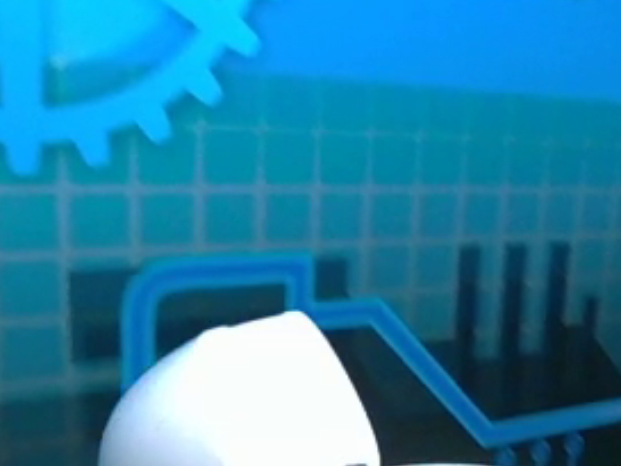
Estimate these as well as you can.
Between pixel [187, 417] and pixel [194, 10], what's closest to the camera?
Pixel [187, 417].

Tell me the distance from the viewpoint to pixel [344, 132].
0.563 metres.

How far does pixel [510, 135] lie from the point of view of this shot?
0.622 metres.

What depth would a depth sensor at the camera report for pixel [121, 92]?
0.500 metres.

What is the distance between the camera and pixel [424, 435]?
0.627 metres.

Estimate the camera's range to pixel [67, 319].
0.502 metres.

